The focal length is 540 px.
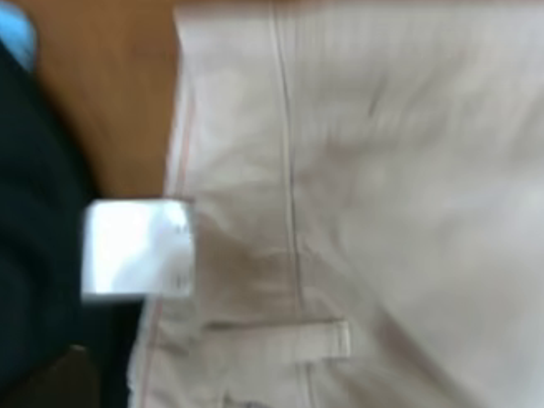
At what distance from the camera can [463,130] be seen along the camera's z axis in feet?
0.733

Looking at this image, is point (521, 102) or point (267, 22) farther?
point (267, 22)

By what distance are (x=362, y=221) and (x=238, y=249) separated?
5.5cm

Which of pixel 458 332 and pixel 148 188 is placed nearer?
pixel 458 332

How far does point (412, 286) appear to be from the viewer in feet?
0.728

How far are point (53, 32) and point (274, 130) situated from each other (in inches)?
4.53

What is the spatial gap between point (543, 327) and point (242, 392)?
128 millimetres

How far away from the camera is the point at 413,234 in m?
0.224

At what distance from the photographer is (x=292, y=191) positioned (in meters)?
0.235

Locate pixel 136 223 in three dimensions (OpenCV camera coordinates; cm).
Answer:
(-5.6, 0.8, 23.8)

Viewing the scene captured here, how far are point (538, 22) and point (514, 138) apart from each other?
0.054m

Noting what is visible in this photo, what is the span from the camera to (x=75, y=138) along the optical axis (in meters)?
0.257

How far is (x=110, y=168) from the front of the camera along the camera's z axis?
252 millimetres

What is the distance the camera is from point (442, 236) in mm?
221

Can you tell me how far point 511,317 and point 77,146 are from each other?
20.3 cm

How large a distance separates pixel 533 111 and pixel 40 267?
21.5 cm

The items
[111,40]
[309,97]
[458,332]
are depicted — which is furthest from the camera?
[111,40]

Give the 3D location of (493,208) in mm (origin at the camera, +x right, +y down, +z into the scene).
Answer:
(94, 2, 218)

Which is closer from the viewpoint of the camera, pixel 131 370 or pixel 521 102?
pixel 521 102

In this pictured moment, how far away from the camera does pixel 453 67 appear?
0.743 ft

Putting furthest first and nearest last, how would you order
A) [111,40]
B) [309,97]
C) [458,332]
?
[111,40] > [309,97] > [458,332]

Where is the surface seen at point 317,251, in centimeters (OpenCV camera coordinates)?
(2.0, 2.0, 23.1)

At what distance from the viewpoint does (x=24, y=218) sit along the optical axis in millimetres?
233
